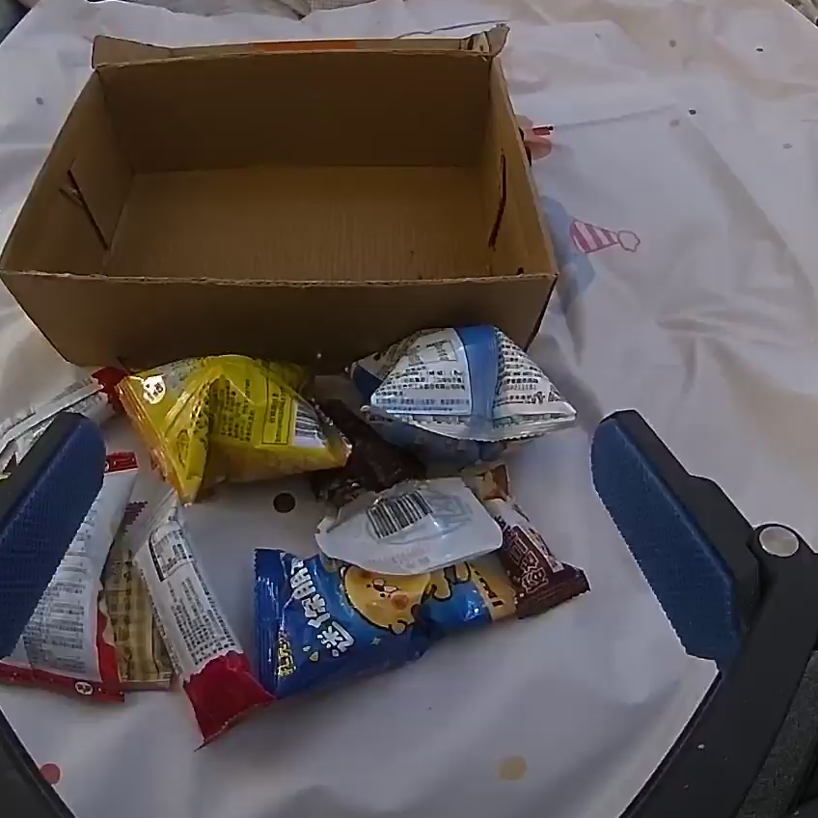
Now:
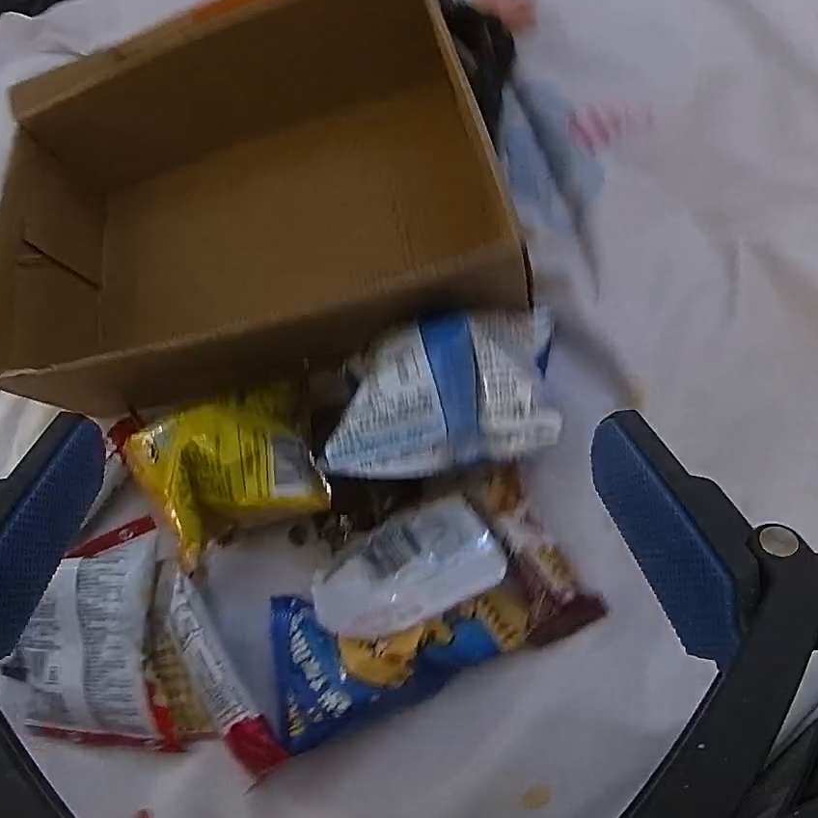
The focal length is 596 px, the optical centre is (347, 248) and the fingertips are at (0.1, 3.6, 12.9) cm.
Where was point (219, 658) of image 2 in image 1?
[207, 589]
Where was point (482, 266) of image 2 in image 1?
[518, 289]
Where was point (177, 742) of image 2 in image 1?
[117, 689]
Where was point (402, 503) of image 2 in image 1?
[408, 475]
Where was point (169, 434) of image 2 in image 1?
[184, 376]
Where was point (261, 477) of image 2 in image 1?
[283, 426]
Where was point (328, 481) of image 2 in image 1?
[349, 439]
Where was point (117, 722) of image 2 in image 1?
[53, 654]
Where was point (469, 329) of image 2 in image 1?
[498, 337]
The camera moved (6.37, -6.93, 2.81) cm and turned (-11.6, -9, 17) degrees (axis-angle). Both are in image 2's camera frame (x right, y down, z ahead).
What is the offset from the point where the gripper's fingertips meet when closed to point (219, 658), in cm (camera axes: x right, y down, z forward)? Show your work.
In image 1: (207, 589)
Lens distortion: too large to triangulate
Depth ~ 20.4 cm
Right of the camera ~ -5.4 cm
Down from the camera ~ 17.3 cm
Offset = (right, down, depth) - fingertips = (-5.4, 17.3, 20.4) - (0.1, 3.6, 12.9) = (-5.5, 13.7, 7.5) cm
Would the fingertips close on that exact spot? no
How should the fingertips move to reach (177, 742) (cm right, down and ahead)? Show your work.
In image 1: (117, 689)
Lens distortion: too large to triangulate
Depth ~ 18.2 cm
Right of the camera ~ -7.3 cm
Down from the camera ~ 21.2 cm
Offset = (right, down, depth) - fingertips = (-7.3, 21.2, 18.2) - (0.1, 3.6, 12.9) = (-7.4, 17.6, 5.3) cm
Would the fingertips close on that exact spot? no
